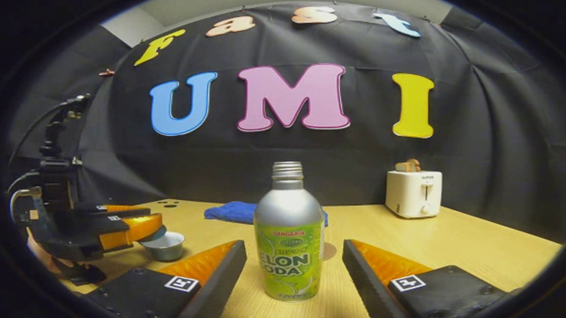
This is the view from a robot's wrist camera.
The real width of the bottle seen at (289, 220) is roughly 6.2cm.
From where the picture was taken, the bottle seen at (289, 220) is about 16.0cm away.
